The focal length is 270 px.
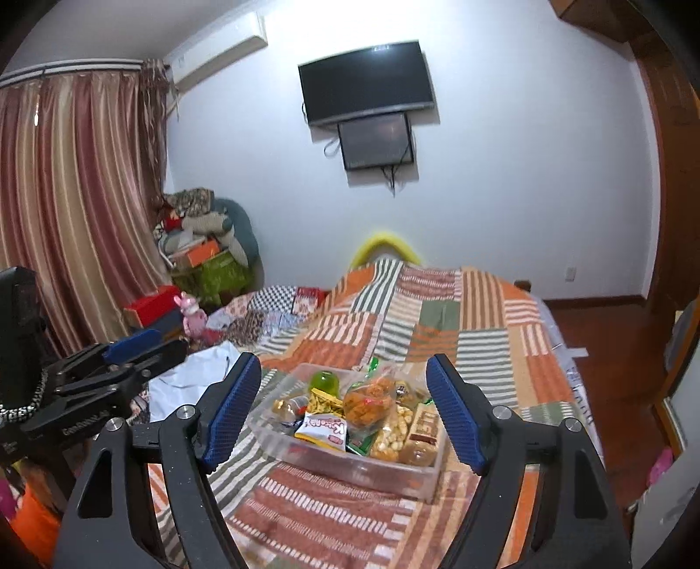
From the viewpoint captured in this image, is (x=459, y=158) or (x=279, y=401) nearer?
(x=279, y=401)

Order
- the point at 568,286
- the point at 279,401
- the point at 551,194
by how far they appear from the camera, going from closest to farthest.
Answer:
the point at 279,401 → the point at 551,194 → the point at 568,286

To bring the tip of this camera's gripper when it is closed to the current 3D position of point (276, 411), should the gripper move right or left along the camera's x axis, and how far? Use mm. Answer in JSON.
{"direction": "left", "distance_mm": 90}

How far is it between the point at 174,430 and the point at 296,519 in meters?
0.281

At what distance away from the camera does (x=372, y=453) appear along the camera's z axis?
245 millimetres

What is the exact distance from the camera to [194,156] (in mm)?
1712

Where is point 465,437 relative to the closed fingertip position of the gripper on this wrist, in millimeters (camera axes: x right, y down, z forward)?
(40, 13, -55)

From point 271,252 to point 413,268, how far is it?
4.172 feet

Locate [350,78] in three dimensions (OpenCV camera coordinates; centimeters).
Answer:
(4.6, -117.3, 116.2)

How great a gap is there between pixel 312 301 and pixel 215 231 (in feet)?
3.210

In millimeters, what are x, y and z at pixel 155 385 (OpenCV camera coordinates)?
(-590, 301, 672)

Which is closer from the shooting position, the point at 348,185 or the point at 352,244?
the point at 348,185

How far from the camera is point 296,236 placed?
1.761m

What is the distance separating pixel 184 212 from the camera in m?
1.708

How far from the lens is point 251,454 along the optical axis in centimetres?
34.7

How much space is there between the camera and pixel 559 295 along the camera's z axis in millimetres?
1384

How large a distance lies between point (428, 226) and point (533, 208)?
0.670 metres

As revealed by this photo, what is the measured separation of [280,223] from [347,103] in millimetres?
897

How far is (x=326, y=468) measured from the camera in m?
0.282

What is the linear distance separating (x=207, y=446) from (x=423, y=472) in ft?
0.764

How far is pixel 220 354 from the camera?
839 mm

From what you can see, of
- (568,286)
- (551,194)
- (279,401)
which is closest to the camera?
(279,401)

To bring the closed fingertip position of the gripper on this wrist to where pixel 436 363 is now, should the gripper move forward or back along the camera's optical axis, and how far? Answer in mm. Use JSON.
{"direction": "back", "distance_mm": 21}

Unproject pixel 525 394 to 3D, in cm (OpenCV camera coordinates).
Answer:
(30.4, 17.2, 34.9)

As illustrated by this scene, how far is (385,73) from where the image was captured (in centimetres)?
110.1

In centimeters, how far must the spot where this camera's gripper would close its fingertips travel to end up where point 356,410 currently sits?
19.4
